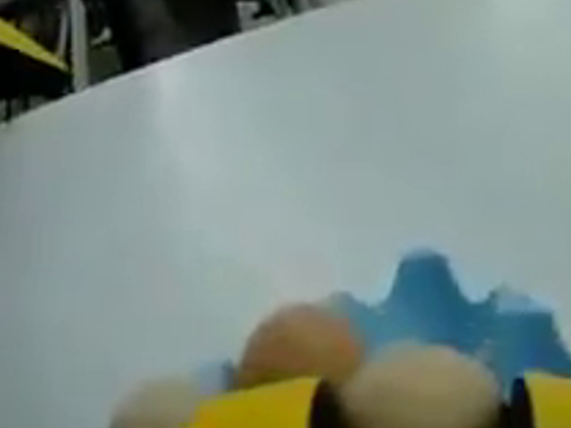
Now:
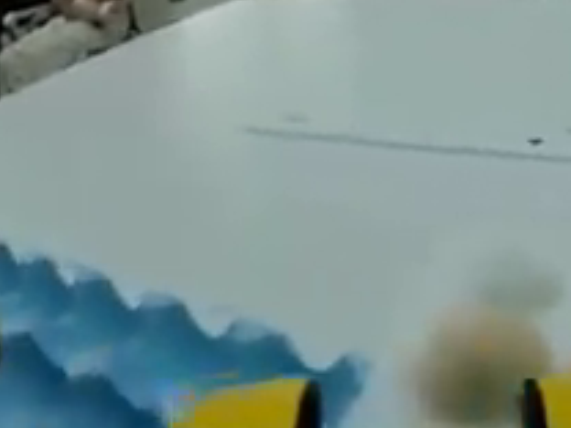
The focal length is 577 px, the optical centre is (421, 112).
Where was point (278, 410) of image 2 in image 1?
on the gripper
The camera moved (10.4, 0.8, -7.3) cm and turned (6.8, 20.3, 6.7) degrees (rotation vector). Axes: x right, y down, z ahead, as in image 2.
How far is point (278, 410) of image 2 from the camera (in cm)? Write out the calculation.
Match in image 1: it moves with the camera, so can't triangulate
Estimated depth ≈ 9.4 cm
